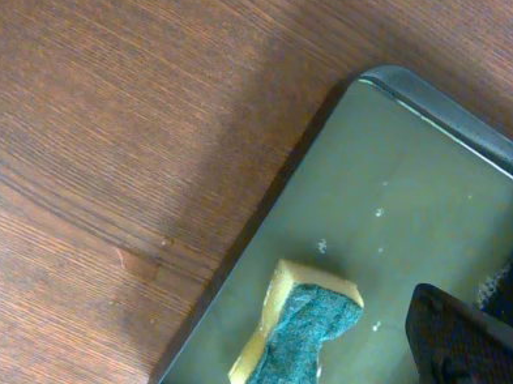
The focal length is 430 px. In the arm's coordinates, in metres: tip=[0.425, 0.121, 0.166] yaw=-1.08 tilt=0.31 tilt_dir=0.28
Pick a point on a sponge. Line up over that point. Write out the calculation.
Sponge: at (312, 307)
Where the gripper would land: (182, 171)
Gap right in the picture ≈ 0.078 m
Gap up in the picture ≈ -0.078 m
Picture right, in the arm's axes = (cos(yaw), sin(yaw)) = (cos(-1.08), sin(-1.08)) = (0.471, -0.882)
Picture up, in the arm's axes = (-sin(yaw), cos(yaw)) = (0.882, 0.471)
Move = gap right · picture right + gap up · picture up = 0.078 · (0.471, -0.882) + (-0.078) · (0.882, 0.471) = (-0.032, -0.106) m
Target = tip + move = (0.425, 0.121) + (-0.032, -0.106) = (0.393, 0.015) m
Length of the move = √((-0.032)² + (-0.106)²) = 0.111 m
Lined up already (within 0.02 m)? 0.111 ≥ 0.02, so no
